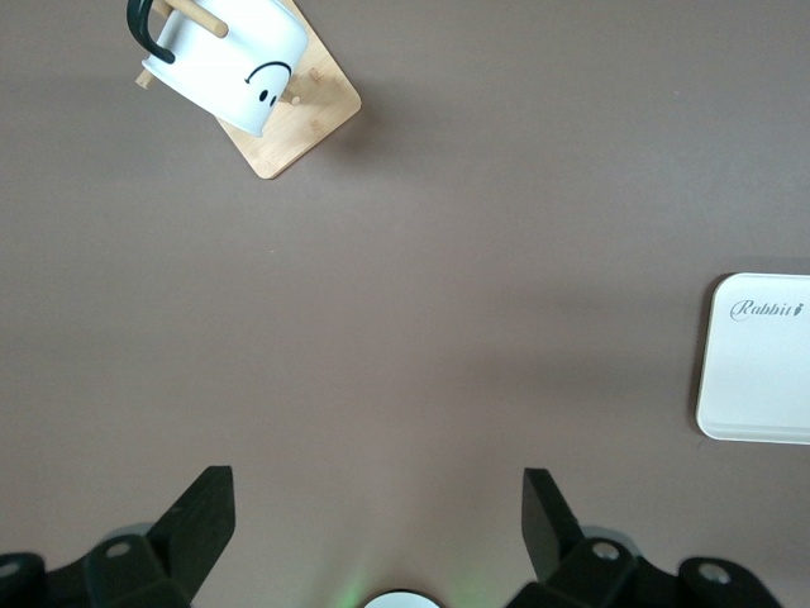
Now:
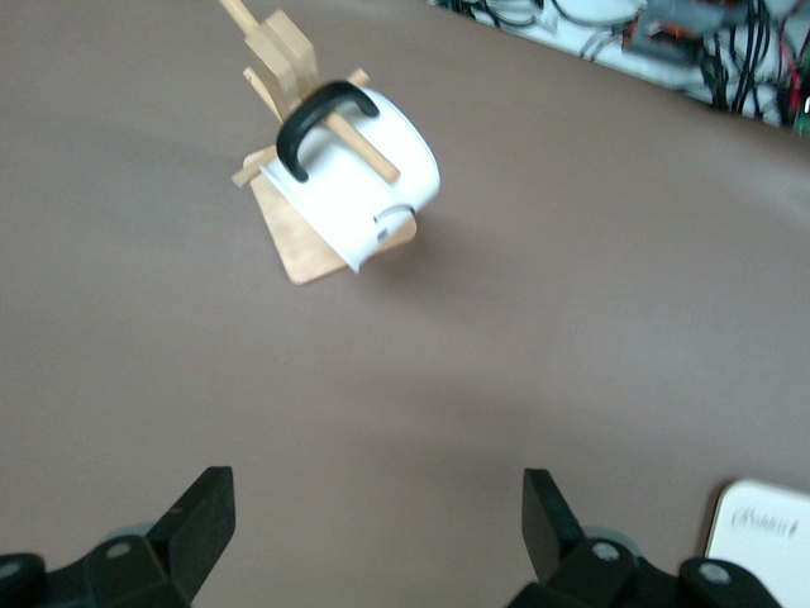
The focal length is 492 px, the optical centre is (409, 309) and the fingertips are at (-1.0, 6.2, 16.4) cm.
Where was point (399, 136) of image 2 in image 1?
out of view
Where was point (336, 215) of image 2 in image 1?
[211, 87]
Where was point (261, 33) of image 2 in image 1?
out of view
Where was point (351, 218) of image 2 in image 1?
[225, 86]
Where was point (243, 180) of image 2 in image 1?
[145, 83]
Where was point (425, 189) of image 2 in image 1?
[287, 41]
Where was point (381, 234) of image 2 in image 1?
[262, 96]
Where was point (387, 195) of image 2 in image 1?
[249, 55]
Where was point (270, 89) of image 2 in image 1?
out of view
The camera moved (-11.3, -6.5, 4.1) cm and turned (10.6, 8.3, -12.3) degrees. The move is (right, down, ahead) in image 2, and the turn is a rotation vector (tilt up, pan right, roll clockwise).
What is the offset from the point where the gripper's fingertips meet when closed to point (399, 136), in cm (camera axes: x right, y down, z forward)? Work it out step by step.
In image 1: out of view, so can't triangulate
Estimated depth: about 29.8 cm
Right of the camera = (x - centre x) * depth / focal length = (399 - 409) * 29.8 / 492 = -0.6 cm
Down from the camera = (y - centre y) * depth / focal length = (136 - 309) * 29.8 / 492 = -10.5 cm
From the fingertips = (right, down, depth) - fingertips = (-0.6, -10.5, 29.8) - (-1.0, 6.2, 16.4) = (0.4, -16.7, 13.4) cm
Is that point where the fingertips would close? no
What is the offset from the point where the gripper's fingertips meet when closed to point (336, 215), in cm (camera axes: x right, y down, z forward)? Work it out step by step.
In image 1: (211, 87)
Lens distortion: small
Corrected for the turn = (211, 87) rotated by (-10.6, -8.3, 12.3) degrees = (184, 135)
Shift in x = 184 - 336 = -152 px
Pixels from centre = 184 - 409 = -225 px
Depth = (focal length * move right - pixels from centre * move ahead) / shift = (492 * (-11.3) - (-225) * 4.1) / (-152) = (-5559.6 - (-922.5)) / (-152) = -4637.1 / (-152) = 30.5 cm
Right of the camera = (x - centre x) * depth / focal length = (336 - 409) * 30.5 / 492 = -4.5 cm
Down from the camera = (y - centre y) * depth / focal length = (215 - 309) * 30.5 / 492 = -5.8 cm
From the fingertips = (right, down, depth) - fingertips = (-4.5, -5.8, 30.5) - (-1.0, 6.2, 16.4) = (-3.5, -12.0, 14.1) cm
Is that point where the fingertips would close? no
